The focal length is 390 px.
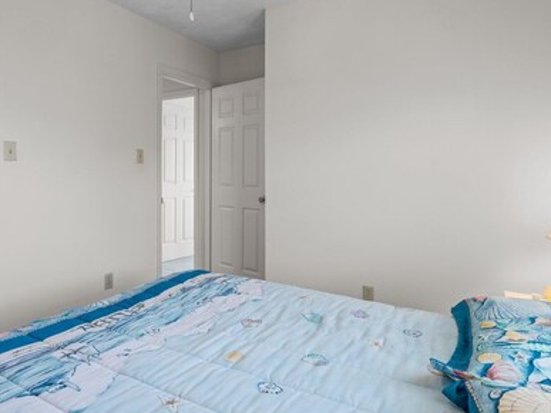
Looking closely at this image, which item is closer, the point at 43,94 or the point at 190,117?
the point at 43,94

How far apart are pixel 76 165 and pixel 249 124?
162 cm

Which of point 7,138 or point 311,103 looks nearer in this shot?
point 7,138

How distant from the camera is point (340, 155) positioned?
2755mm

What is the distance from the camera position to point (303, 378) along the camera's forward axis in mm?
1152

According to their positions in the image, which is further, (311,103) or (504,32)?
(311,103)

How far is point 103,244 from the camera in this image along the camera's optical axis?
2.78m

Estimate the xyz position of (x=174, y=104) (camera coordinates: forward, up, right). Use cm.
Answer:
(530, 142, -142)

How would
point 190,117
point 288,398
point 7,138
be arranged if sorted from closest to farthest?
point 288,398, point 7,138, point 190,117

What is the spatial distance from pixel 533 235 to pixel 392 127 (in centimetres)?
98

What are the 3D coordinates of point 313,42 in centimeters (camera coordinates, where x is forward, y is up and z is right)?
(279, 119, 27)

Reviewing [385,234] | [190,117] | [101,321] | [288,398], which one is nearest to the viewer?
[288,398]

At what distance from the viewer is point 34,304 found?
234cm

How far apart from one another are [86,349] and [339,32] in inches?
96.4

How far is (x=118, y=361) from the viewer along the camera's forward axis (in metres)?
1.19

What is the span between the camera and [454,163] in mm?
2432

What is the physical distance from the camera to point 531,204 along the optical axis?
2271mm

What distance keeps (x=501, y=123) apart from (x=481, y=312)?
1.33 m

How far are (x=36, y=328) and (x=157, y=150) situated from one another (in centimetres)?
201

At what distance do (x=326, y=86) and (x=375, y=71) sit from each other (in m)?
0.34

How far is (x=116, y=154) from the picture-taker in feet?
9.31

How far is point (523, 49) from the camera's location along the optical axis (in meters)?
2.24

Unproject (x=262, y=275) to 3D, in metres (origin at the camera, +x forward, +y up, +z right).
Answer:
(3.72, -0.64, -0.14)
